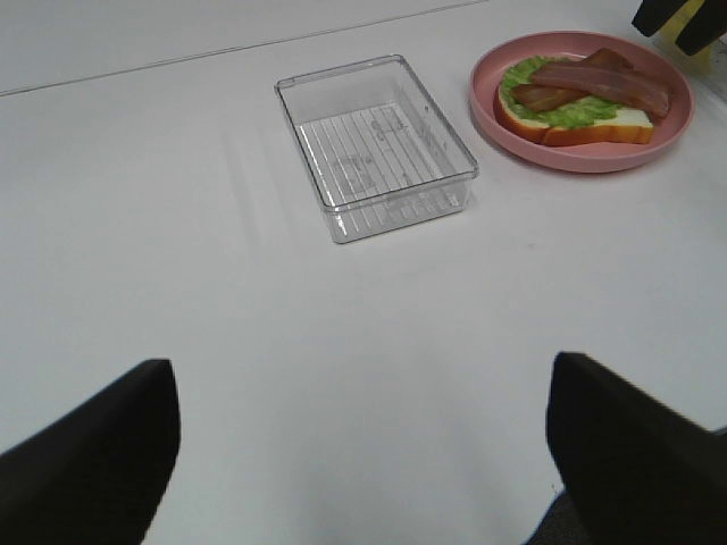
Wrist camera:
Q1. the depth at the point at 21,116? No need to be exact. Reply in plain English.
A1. The distance from the camera to the point at 21,116 is 24 inches.

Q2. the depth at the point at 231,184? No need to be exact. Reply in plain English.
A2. The distance from the camera to the point at 231,184 is 21 inches.

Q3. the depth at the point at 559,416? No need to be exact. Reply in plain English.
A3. The distance from the camera to the point at 559,416 is 5 inches.

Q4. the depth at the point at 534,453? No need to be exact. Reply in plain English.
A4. The distance from the camera to the point at 534,453 is 14 inches.

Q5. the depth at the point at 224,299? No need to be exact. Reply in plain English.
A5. The distance from the camera to the point at 224,299 is 17 inches.

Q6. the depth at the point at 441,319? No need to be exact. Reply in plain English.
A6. The distance from the camera to the point at 441,319 is 17 inches.

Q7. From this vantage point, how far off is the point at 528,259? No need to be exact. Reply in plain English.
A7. From where the picture was taken, the point at 528,259 is about 18 inches away.

